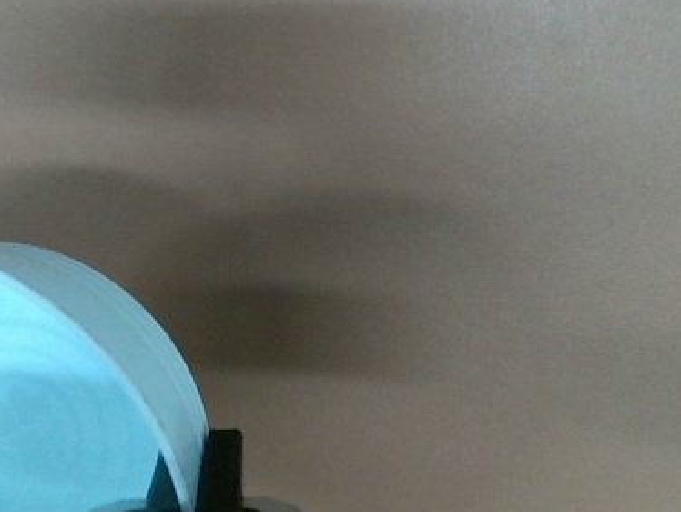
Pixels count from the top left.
depth from camera for the point at [182, 139]
In cm, please.
21.1
What depth would a depth sensor at the camera report for the point at [645, 250]? In cm, please.
21.7
From this vantage point, how far off is the point at [228, 314]? In cm, please.
22.8
